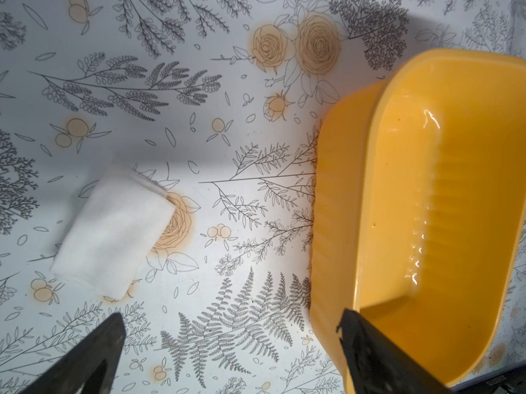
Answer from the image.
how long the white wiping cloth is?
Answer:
7.8 cm
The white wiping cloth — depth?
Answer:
15.0 cm
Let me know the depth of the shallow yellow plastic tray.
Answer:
21.7 cm
